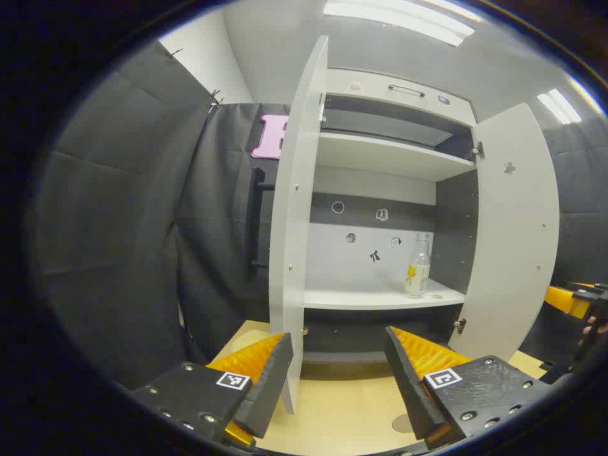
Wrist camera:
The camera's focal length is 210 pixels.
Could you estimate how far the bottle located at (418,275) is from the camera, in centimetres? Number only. 46.2
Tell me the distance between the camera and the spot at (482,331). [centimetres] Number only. 30.2
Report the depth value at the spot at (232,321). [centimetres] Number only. 88.7
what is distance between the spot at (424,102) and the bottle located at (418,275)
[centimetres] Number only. 58.8
